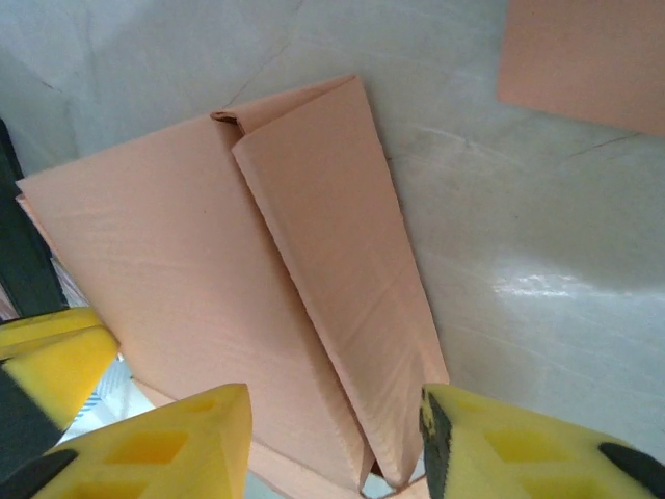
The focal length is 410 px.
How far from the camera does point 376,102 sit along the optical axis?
0.101 m

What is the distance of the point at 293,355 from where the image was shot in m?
0.091

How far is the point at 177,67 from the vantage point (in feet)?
0.446

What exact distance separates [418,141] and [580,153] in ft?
0.114

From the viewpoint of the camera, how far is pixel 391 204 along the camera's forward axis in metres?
0.105

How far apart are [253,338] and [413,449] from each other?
0.178 feet

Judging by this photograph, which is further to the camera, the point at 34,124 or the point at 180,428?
the point at 34,124

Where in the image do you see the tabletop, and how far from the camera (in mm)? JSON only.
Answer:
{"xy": [540, 281], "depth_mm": 100}

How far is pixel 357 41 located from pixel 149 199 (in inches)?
2.45

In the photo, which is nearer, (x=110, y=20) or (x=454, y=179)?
(x=454, y=179)

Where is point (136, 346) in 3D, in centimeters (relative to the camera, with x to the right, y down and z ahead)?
(-8.1, 4.1, 17.3)

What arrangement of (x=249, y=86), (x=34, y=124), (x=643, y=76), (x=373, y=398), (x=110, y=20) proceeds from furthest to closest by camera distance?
(x=34, y=124) > (x=110, y=20) > (x=249, y=86) > (x=373, y=398) > (x=643, y=76)

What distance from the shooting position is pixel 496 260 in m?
0.104

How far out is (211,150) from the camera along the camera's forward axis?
2.89 inches

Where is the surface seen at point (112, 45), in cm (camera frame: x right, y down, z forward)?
(-8.0, -7.7, 15.1)

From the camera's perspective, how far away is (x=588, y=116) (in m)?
0.076

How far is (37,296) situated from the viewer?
1.252 feet
